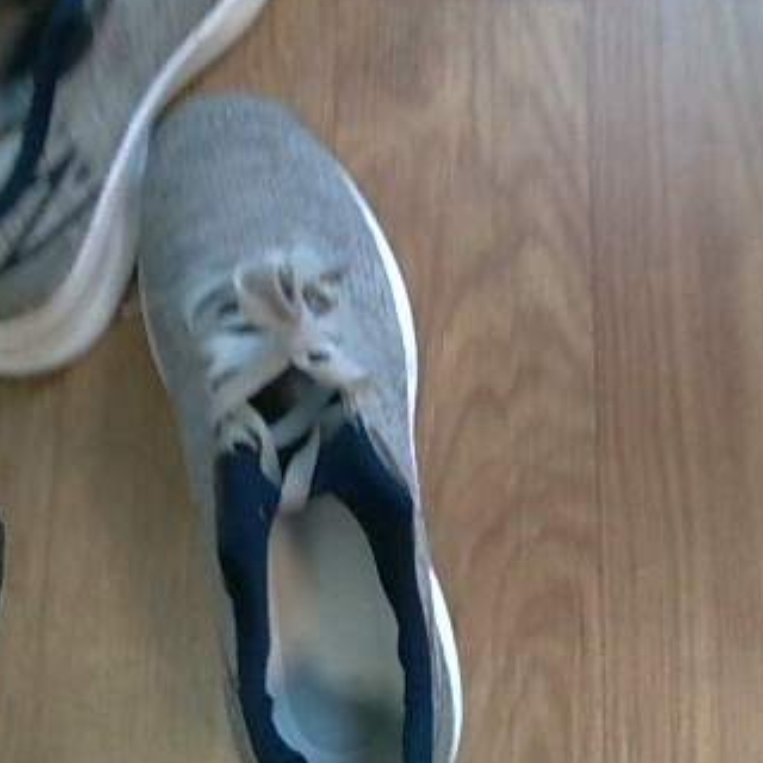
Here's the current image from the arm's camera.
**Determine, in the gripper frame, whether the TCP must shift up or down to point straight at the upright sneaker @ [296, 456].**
down

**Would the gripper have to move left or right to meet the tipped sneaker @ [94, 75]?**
left

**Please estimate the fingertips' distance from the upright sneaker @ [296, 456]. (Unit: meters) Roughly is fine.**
0.17 m

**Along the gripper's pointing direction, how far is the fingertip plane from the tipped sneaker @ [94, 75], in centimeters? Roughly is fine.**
26 cm

